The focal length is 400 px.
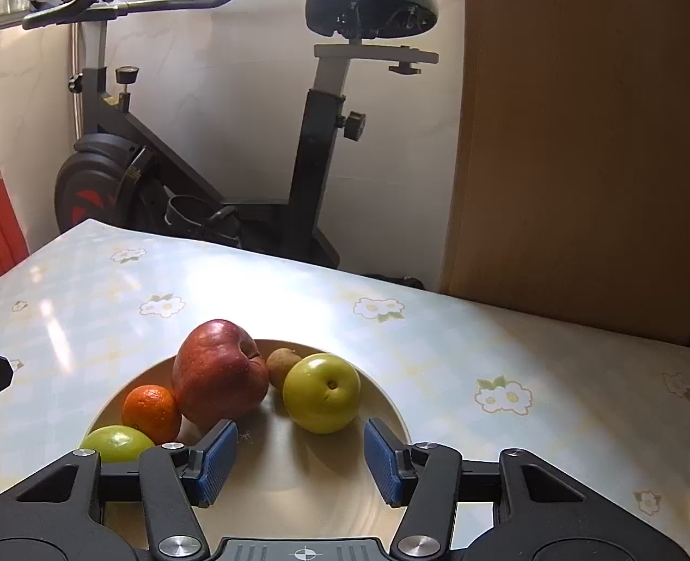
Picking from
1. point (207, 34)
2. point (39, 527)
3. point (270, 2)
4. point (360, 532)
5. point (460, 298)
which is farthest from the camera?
point (207, 34)

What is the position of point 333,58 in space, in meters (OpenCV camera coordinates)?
(-0.010, -0.380, 0.621)

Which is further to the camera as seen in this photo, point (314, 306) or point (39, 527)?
point (314, 306)

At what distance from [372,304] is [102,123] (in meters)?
0.85

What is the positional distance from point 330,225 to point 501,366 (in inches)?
33.21

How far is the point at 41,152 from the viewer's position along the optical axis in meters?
0.97

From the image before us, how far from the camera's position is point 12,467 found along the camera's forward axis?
0.20 meters

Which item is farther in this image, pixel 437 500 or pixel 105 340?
pixel 105 340

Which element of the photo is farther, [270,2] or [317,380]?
[270,2]

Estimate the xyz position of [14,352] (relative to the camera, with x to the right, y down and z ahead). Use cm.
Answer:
(-31.8, 6.0, 29.5)

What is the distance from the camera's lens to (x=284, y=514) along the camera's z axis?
0.634 ft

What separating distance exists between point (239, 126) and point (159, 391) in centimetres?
96.8

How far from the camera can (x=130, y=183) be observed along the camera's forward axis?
0.82m

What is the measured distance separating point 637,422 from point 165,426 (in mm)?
346

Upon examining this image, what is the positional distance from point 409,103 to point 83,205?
0.88 m

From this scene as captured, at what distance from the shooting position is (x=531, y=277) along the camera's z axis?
1.231 ft

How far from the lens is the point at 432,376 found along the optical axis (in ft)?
0.96

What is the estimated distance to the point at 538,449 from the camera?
0.23 m

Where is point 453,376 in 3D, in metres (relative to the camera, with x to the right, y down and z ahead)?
(0.083, 0.070, 0.294)

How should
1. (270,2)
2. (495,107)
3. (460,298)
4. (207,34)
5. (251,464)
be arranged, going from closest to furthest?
(251,464) → (495,107) → (460,298) → (270,2) → (207,34)

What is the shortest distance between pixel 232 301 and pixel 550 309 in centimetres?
31.7

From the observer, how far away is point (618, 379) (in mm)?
290

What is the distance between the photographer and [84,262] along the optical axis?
43.8 cm
